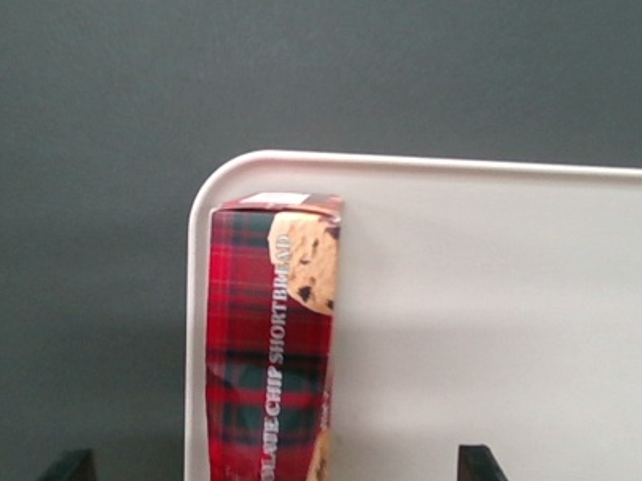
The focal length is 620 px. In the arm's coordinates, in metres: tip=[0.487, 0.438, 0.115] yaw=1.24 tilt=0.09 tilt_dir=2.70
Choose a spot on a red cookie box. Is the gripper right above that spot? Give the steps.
Red cookie box: pixel (273, 402)
Going straight down, the gripper lands at: (272, 449)
Error right in the picture ~ 0.001 m
Error up in the picture ~ 0.014 m
Picture right, in the arm's axes = (cos(yaw), sin(yaw)) = (cos(1.24), sin(1.24)) = (0.325, 0.946)
Picture up, in the arm's axes = (-sin(yaw), cos(yaw)) = (-0.946, 0.325)
Move = error right * picture right + error up * picture up = 0.001 * (0.325, 0.946) + 0.014 * (-0.946, 0.325) = (-0.013, 0.005) m
Target = tip + move = (0.487, 0.438) + (-0.013, 0.005) = (0.474, 0.443) m
Length of the move = sqrt((-0.013)**2 + 0.005**2) = 0.014 m
Lined up (within 0.02 m)? 0.014 < 0.02, so yes
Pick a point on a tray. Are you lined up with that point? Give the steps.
Tray: pixel (569, 341)
Going straight down, the gripper lands at: (272, 449)
Error right in the picture ~ 0.116 m
Error up in the picture ~ 0.007 m
Picture right, in the arm's axes = (cos(yaw), sin(yaw)) = (cos(1.24), sin(1.24)) = (0.325, 0.946)
Picture up, in the arm's axes = (-sin(yaw), cos(yaw)) = (-0.946, 0.325)
Move = error right * picture right + error up * picture up = 0.116 * (0.325, 0.946) + 0.007 * (-0.946, 0.325) = (0.031, 0.112) m
Target = tip + move = (0.487, 0.438) + (0.031, 0.112) = (0.518, 0.550) m
Length of the move = sqrt(0.031**2 + 0.112**2) = 0.116 m
Lined up (within 0.02 m)? 0.116 >= 0.02, so no
